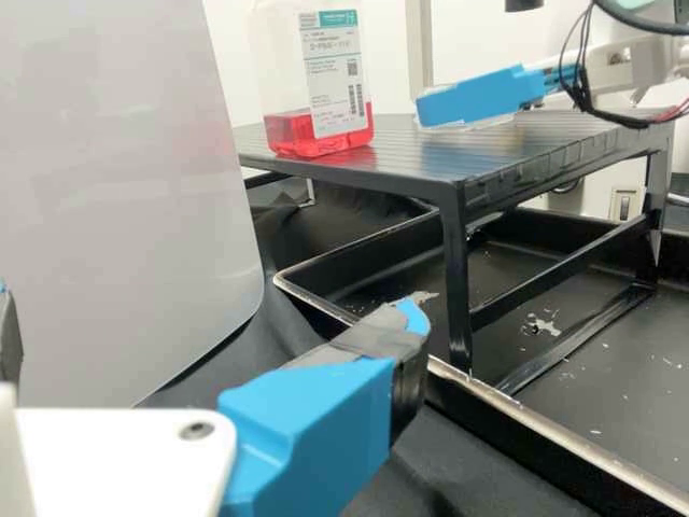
What distance is the spot at pixel (579, 495) from the camera at? -> 21.6 cm
Tell me the distance from the viewpoint to the spot at pixel (178, 71). -> 33.0 cm
How far back from the lens is the spot at pixel (177, 221)? -> 34.4 cm
What distance separates the spot at pixel (109, 303) from the camera? -> 30.9 cm
Camera-to-spot at pixel (57, 366) range? -> 28.8 cm
Need depth of the spot at pixel (396, 159) from the camera. -> 29.8 cm
What's the distance to the spot at pixel (459, 379) from the camera position? -> 25.7 cm
